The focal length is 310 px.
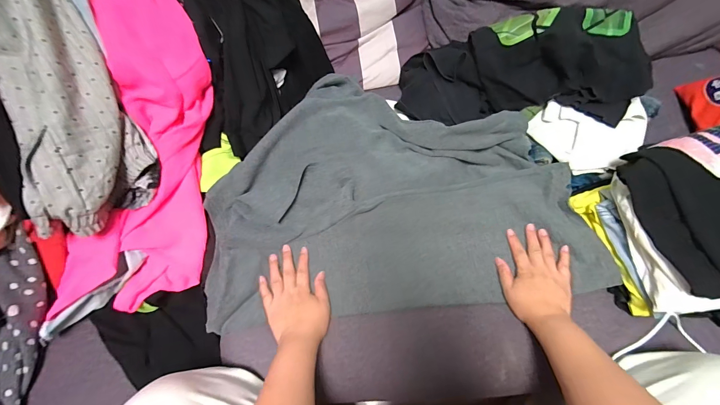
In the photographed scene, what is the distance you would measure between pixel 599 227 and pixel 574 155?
5.51 inches

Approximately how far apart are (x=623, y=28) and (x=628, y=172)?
0.300 m

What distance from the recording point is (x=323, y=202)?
61.1cm

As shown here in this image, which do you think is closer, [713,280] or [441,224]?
[713,280]

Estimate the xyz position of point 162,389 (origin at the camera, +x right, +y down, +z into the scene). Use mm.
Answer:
(-242, 229, 386)

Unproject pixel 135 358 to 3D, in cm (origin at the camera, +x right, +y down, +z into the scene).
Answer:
(-36.6, 25.3, 51.2)

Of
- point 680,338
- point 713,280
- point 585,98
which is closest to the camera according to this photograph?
point 713,280

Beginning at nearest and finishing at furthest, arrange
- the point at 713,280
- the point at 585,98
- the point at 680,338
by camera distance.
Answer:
the point at 713,280 < the point at 680,338 < the point at 585,98

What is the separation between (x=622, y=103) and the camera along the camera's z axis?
0.597 m

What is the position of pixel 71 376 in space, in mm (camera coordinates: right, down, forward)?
(-464, 280, 505)

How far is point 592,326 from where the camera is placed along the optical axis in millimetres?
499

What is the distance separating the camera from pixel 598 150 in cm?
58.9

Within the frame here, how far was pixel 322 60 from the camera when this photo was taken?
26.78 inches

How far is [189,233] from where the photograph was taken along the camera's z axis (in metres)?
0.552

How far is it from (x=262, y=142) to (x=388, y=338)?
408 millimetres

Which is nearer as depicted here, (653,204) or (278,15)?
(653,204)

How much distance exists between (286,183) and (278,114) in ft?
0.457

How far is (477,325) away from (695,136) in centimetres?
45.2

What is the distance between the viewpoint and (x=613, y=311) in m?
0.505

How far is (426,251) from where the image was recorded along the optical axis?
576 millimetres

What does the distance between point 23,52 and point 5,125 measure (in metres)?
0.108

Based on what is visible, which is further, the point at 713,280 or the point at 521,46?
the point at 521,46

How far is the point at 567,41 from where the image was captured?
0.551 metres
